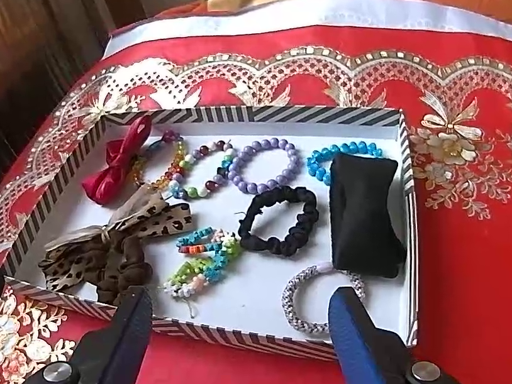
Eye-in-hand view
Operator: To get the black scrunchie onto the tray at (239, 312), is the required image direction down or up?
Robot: down
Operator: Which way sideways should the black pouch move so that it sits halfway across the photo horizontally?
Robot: left
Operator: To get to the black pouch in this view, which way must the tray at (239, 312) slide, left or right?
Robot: right
